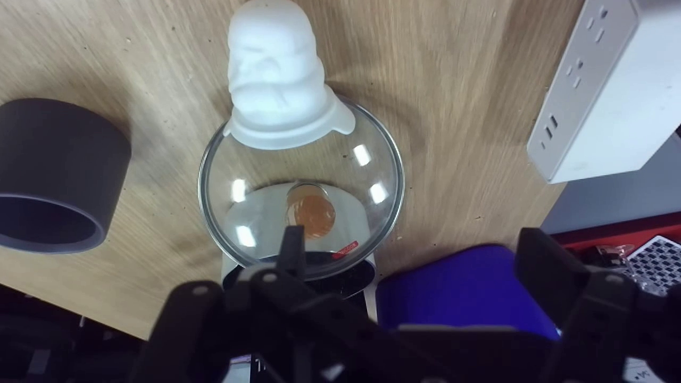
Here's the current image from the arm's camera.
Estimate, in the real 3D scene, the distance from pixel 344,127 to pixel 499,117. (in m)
0.155 metres.
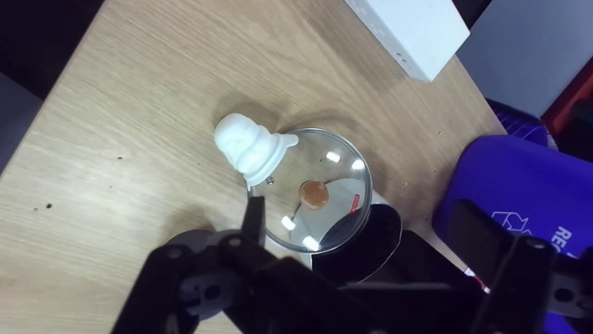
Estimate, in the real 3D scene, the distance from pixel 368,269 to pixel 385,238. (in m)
0.059 metres.
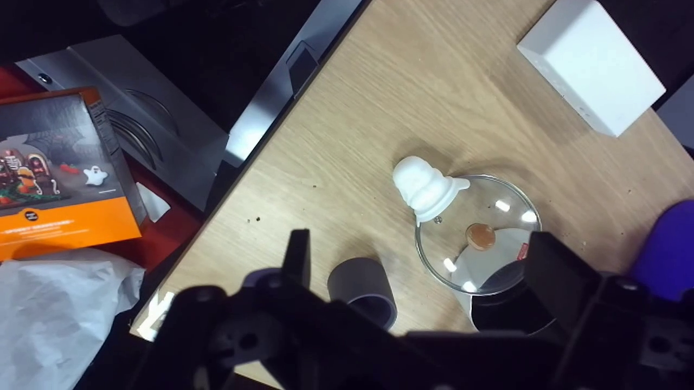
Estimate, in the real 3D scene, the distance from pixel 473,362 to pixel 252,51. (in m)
1.201 metres.
